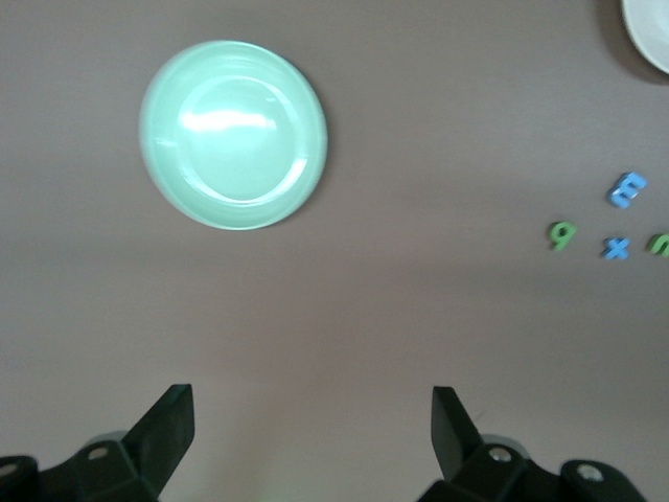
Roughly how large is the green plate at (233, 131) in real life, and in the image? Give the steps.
True size ≈ 19.9 cm
Edge pixels: (233, 41), (233, 228)
Size in pixels = 228 - 41 = 187 px
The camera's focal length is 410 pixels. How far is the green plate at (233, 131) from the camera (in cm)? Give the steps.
Depth = focal length × true size / size in pixels = 410 × 19.9 / 187 = 43.6 cm
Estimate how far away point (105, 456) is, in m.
0.102
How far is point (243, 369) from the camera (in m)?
0.545
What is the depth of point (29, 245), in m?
0.510
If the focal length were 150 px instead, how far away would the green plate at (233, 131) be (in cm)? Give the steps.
Depth = focal length × true size / size in pixels = 150 × 19.9 / 187 = 16.0 cm
